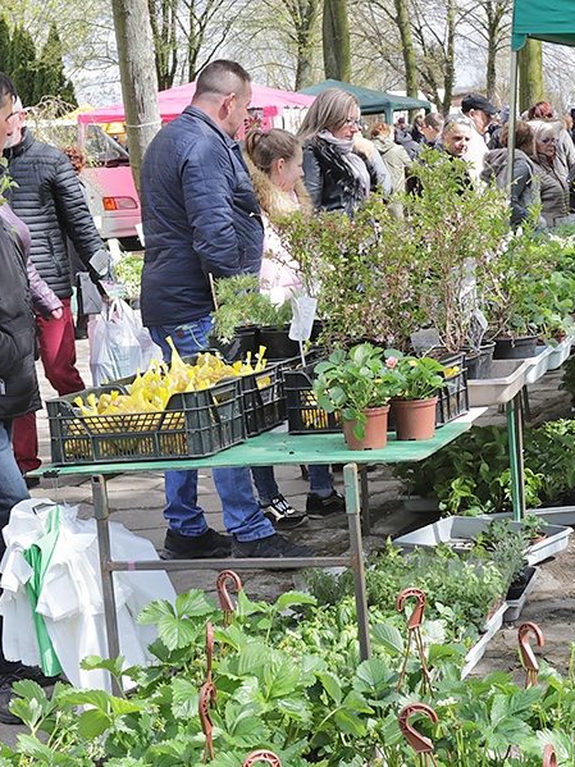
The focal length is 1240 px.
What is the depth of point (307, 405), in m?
3.518
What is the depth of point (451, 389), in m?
3.607
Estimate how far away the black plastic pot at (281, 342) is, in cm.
412.9
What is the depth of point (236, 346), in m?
4.238
